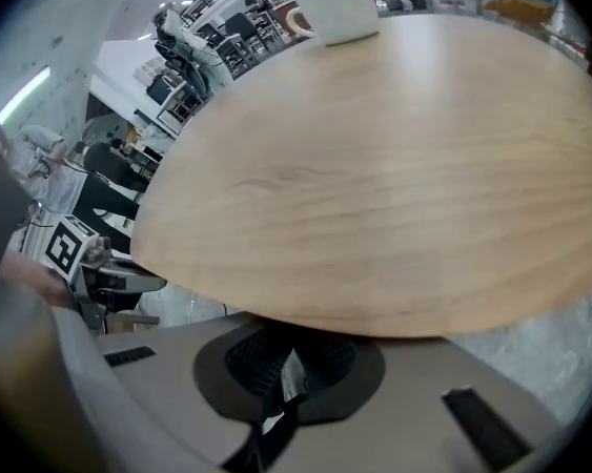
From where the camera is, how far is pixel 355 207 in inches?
2.37

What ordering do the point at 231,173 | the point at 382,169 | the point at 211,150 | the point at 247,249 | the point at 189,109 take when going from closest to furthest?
1. the point at 382,169
2. the point at 247,249
3. the point at 231,173
4. the point at 211,150
5. the point at 189,109

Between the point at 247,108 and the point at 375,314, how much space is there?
22.3 centimetres

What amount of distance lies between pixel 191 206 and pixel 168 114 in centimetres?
400.3

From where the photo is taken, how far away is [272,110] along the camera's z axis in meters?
0.120

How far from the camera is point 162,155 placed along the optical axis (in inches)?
98.63

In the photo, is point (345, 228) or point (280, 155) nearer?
point (345, 228)

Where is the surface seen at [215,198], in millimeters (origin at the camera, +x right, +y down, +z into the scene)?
(-62, -29, 112)

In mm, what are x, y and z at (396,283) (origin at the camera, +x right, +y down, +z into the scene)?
(32, 15, 45)

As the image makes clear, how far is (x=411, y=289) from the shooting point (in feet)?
0.143

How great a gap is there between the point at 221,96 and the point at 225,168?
36.1cm

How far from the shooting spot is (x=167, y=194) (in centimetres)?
18.5

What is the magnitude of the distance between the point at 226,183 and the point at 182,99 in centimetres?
364.3

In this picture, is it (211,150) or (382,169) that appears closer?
(382,169)

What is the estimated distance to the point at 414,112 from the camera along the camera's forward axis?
0.056 metres

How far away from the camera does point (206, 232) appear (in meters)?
0.103

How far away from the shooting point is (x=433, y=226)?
0.045m

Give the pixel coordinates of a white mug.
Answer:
[334,5]
